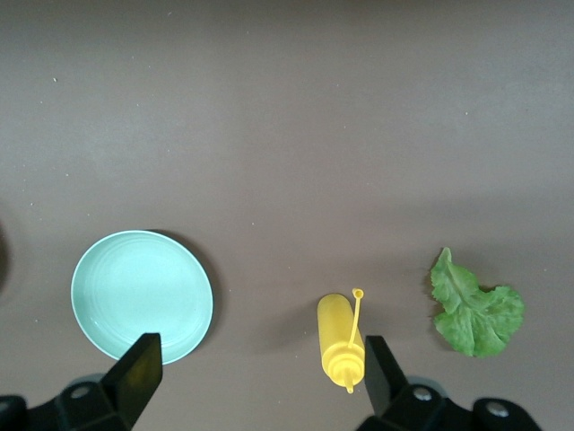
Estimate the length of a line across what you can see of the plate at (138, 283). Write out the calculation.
True size ≈ 19.7 cm
Opposite edges: (71, 288), (212, 303)
Apparent size = √((212 − 71)² + (303 − 288)²) = 142 px
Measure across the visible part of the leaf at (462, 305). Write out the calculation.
True size ≈ 13.1 cm
Opposite edges: (433, 287), (509, 335)
Apparent size = √((509 − 433)² + (335 − 287)²) = 90 px
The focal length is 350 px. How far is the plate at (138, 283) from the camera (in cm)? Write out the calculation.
Depth = focal length × true size / apparent size = 350 × 19.7 / 142 = 48.6 cm
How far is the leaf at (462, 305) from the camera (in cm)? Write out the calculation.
Depth = focal length × true size / apparent size = 350 × 13.1 / 90 = 50.9 cm
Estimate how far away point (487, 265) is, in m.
0.477
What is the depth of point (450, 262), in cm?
47.2
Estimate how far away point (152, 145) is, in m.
0.466
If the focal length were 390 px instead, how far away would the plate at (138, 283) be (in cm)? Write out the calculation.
Depth = focal length × true size / apparent size = 390 × 19.7 / 142 = 54.1 cm
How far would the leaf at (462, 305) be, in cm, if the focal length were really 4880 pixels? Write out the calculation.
Depth = focal length × true size / apparent size = 4880 × 13.1 / 90 = 710.3 cm
